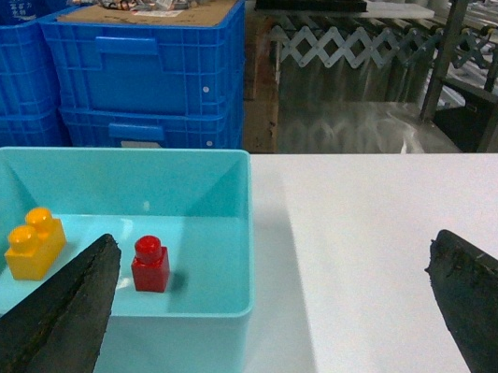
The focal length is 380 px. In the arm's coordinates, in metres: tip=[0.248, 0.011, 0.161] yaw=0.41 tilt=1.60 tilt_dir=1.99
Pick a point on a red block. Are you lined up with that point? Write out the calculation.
Red block: pixel (149, 265)
Going straight down, the gripper lands: below the image
Error right in the image ≈ -0.098 m
Error up in the image ≈ 0.196 m
Image right, in the arm's axes = (cos(yaw), sin(yaw)) = (cos(0.41), sin(0.41)) = (0.917, 0.399)
Image up, in the arm's axes = (-sin(yaw), cos(yaw)) = (-0.399, 0.917)
Move = error right × image right + error up × image up = -0.098 × (0.917, 0.399) + 0.196 × (-0.399, 0.917) = (-0.168, 0.141) m
New position = tip + move = (0.248, 0.011) + (-0.168, 0.141) = (0.080, 0.152) m
Length of the move = √((-0.168)² + 0.141²) = 0.219 m
Lined up (within 0.02 m)? 0.219 ≥ 0.02, so no
